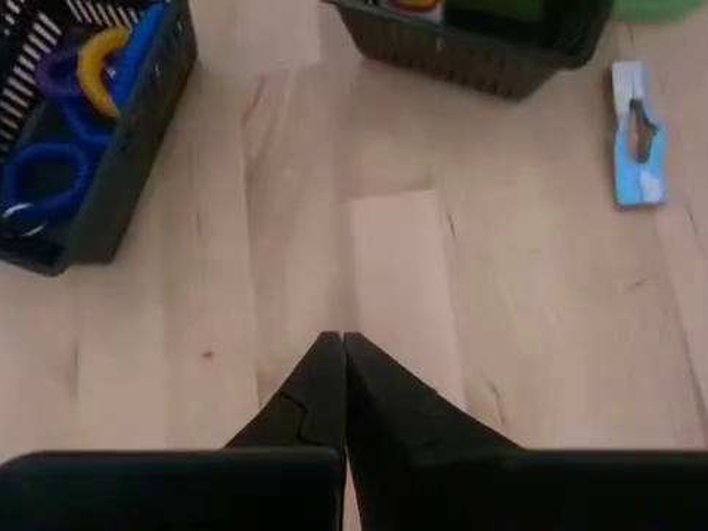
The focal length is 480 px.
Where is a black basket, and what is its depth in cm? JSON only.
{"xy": [490, 53], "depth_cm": 19.0}
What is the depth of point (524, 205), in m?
0.221
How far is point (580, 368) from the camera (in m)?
0.202
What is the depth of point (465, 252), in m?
0.221
